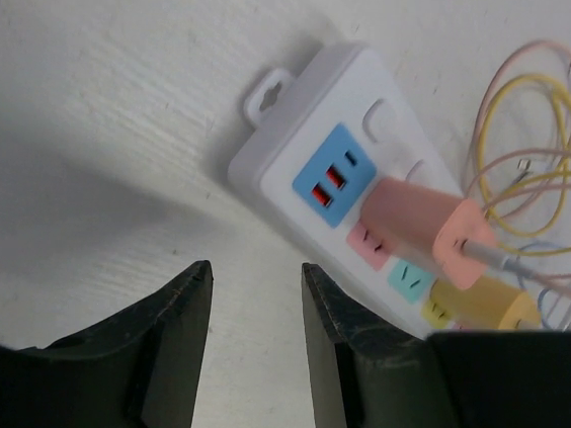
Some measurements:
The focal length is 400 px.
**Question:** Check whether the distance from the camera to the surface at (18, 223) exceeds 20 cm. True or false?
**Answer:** False

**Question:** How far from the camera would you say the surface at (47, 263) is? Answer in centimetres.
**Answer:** Roughly 15.0 cm from the viewpoint.

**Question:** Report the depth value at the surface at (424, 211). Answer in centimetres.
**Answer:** That's 16.3 cm.

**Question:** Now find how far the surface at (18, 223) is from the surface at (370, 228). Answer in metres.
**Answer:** Somewhere around 0.146 m.

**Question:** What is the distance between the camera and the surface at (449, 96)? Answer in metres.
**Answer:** Close to 0.242 m.

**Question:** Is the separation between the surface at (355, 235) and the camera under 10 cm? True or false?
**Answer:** False

